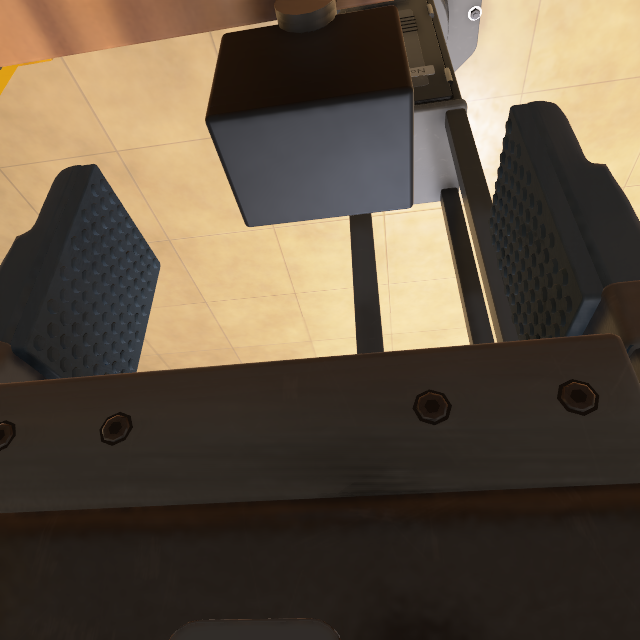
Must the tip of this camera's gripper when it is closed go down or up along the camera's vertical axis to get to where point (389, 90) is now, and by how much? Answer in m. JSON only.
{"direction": "up", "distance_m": 0.031}

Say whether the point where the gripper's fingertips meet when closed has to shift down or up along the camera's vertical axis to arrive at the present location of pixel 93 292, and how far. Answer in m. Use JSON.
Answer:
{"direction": "down", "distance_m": 0.025}

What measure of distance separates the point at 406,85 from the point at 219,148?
0.187ft

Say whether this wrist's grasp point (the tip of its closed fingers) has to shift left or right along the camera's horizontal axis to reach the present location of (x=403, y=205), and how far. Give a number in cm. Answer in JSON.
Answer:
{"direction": "right", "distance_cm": 3.2}

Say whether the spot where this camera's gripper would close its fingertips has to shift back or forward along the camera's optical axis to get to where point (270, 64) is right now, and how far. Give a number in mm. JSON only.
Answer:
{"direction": "forward", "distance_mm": 24}

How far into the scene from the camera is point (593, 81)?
1108 mm

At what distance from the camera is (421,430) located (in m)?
0.06

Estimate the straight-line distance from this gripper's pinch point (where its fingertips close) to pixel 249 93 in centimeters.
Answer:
4.2

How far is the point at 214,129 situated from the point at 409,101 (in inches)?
2.21

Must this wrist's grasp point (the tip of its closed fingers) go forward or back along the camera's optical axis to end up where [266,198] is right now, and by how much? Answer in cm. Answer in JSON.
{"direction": "forward", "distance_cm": 3.8}

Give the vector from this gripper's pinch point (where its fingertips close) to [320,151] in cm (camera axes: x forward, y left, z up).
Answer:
(2.3, -0.4, 2.0)

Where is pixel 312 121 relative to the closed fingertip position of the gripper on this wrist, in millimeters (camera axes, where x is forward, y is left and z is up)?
(14, -1, 25)

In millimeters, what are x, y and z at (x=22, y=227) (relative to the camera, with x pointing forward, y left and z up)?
(1474, 888, 276)

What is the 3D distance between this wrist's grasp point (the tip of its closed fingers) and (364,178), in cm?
3.9

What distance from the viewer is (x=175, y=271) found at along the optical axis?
164.9 cm

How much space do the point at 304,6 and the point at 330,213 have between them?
0.214ft

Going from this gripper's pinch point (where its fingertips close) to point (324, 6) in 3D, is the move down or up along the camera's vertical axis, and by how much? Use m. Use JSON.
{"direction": "up", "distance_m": 0.067}

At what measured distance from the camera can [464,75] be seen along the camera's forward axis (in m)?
1.09

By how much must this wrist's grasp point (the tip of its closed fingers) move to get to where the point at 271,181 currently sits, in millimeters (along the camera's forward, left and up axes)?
(32, 12, 13)

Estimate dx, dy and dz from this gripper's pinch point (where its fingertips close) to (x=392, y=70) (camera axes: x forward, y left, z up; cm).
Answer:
(1.2, -2.4, 3.9)
